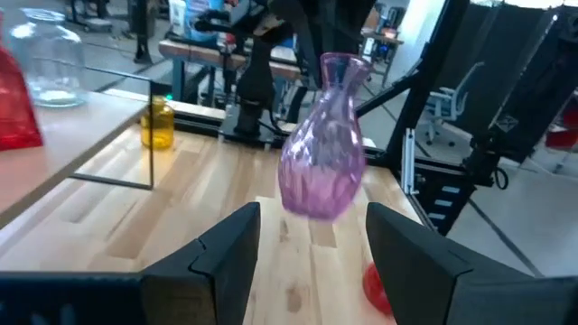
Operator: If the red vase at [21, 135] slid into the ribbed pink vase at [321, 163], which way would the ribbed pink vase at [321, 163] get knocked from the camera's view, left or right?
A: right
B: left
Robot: A
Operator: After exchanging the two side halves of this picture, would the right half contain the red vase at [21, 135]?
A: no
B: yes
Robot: B
